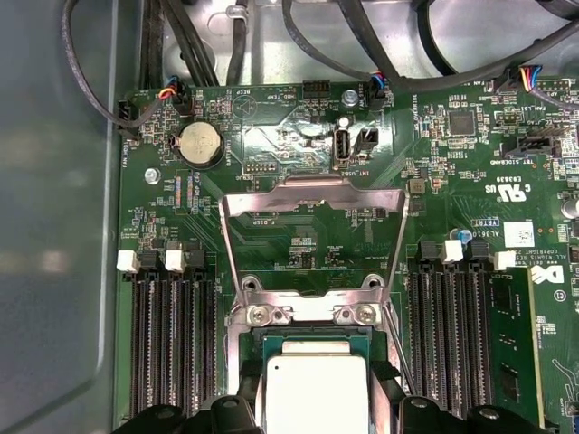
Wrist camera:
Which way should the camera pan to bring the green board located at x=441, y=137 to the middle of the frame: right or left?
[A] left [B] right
B
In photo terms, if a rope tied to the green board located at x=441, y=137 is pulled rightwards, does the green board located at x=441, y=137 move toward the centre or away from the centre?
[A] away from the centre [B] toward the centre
A
